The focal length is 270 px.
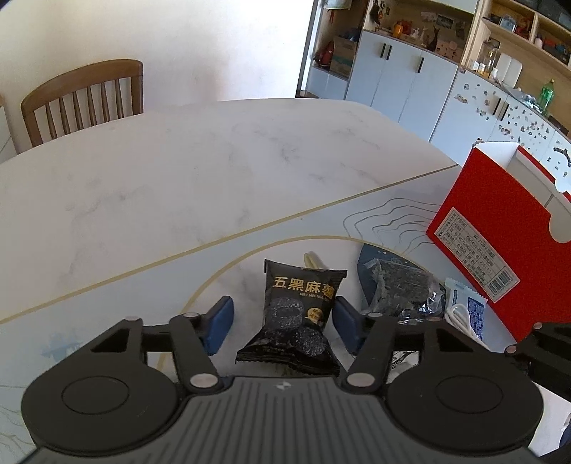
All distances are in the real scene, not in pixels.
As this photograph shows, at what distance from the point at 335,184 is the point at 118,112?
2.756 ft

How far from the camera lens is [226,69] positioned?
856 millimetres

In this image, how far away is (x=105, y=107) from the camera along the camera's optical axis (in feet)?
2.17

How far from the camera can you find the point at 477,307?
0.629 feet

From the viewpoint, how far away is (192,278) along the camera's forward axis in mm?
182

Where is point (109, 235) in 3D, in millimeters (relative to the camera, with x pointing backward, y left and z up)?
(-191, 143, 11)

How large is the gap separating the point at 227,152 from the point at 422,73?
184.8 centimetres

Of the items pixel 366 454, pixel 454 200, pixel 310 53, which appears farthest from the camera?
pixel 310 53

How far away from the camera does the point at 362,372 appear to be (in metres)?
0.07

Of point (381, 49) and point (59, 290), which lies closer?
point (59, 290)

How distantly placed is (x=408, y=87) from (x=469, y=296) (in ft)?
6.32

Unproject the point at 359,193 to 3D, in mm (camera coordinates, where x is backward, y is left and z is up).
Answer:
(-283, -84, 61)

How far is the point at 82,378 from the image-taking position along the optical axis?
5.2cm

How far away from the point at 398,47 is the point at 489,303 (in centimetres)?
202.9

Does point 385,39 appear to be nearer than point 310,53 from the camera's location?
Yes

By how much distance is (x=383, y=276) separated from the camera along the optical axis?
197 millimetres

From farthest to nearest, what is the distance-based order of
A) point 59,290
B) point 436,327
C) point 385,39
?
1. point 385,39
2. point 59,290
3. point 436,327

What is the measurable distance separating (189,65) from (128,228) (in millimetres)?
877

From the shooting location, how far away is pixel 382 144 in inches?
15.28

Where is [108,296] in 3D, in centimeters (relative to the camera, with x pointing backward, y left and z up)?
(-15.9, 12.1, -3.3)

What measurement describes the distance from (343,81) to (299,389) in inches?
97.51

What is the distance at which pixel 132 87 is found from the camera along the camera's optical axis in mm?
671
